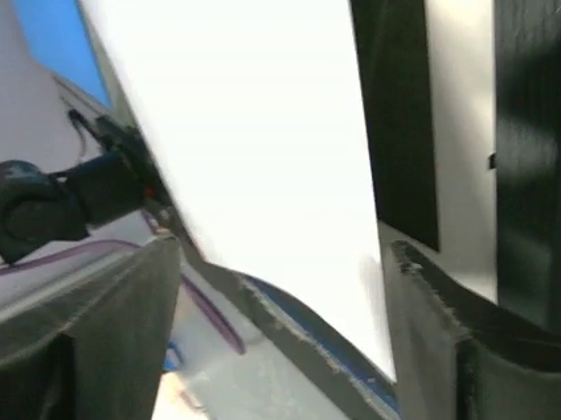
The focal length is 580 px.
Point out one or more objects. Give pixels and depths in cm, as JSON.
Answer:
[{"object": "frame rail", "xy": [560, 62], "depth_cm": 12.1}]

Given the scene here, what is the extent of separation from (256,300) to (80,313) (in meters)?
0.345

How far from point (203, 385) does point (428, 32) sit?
2.353ft

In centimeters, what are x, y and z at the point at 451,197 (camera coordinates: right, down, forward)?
(6.1, -0.5, 20.1)

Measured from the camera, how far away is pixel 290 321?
390 millimetres

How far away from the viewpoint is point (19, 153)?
2.567 ft

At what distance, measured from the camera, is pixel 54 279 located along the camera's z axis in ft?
2.701

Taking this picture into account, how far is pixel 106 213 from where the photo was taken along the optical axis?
0.524m

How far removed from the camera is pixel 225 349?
600 millimetres

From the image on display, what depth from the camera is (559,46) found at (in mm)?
119

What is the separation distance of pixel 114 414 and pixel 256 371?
445 millimetres

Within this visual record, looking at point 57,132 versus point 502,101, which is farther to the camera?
point 57,132

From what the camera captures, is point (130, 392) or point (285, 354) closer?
point (130, 392)

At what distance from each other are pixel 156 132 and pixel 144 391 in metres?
0.295

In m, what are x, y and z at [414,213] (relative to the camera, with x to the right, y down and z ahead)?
(0.053, 0.001, 0.223)

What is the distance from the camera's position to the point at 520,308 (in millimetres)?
167

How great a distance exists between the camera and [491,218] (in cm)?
18.8

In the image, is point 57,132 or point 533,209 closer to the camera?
point 533,209
